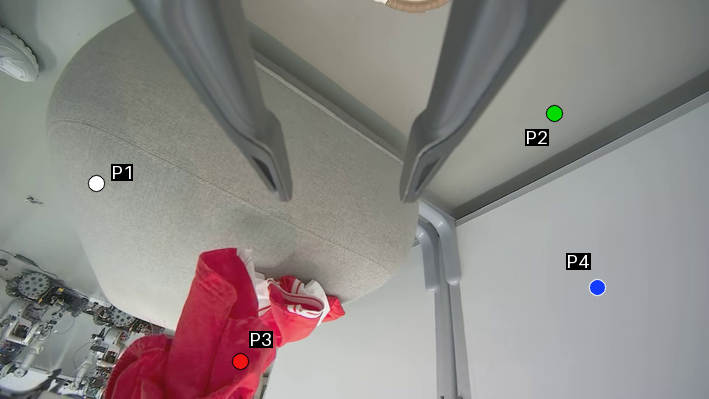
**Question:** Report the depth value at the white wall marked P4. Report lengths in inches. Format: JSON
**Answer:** {"estimate_in": 17.5}

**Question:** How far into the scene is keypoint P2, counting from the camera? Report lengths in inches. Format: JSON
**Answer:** {"estimate_in": 22.1}

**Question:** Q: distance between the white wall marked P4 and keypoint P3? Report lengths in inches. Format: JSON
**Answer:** {"estimate_in": 22.4}

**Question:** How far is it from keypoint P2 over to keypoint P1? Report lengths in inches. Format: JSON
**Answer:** {"estimate_in": 32.1}

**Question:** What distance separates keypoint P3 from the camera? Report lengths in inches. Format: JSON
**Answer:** {"estimate_in": 10.5}

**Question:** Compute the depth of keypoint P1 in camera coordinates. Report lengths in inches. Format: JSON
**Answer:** {"estimate_in": 13.1}

